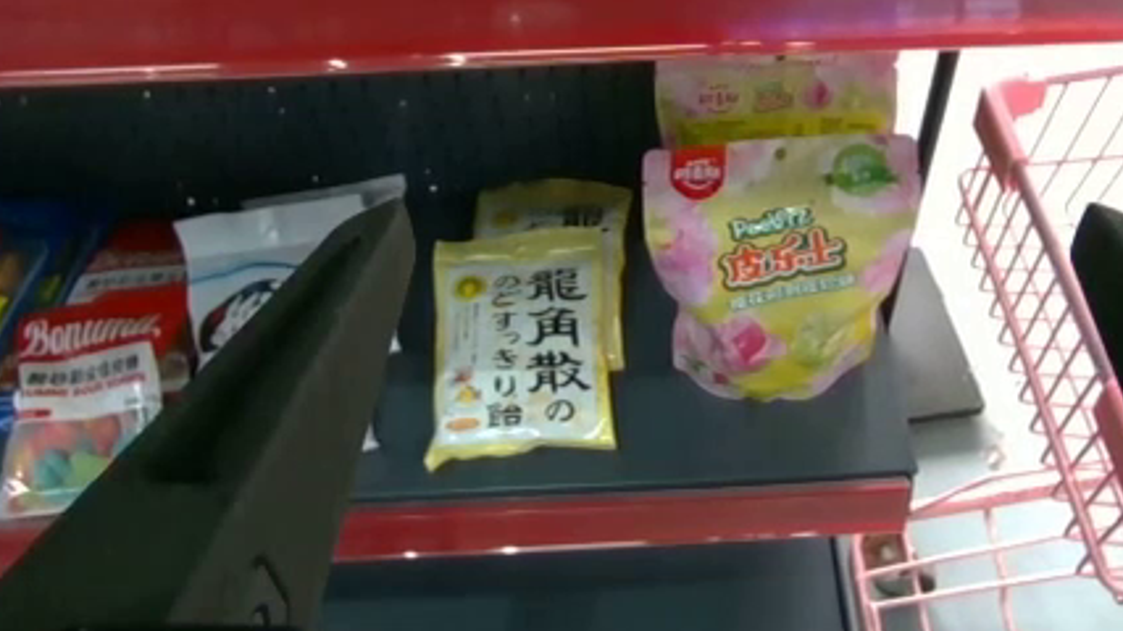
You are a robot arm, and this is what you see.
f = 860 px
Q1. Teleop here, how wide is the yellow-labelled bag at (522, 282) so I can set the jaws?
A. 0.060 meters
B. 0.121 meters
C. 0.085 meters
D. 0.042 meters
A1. B

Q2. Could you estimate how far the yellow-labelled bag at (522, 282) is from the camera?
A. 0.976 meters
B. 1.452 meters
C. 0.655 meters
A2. C

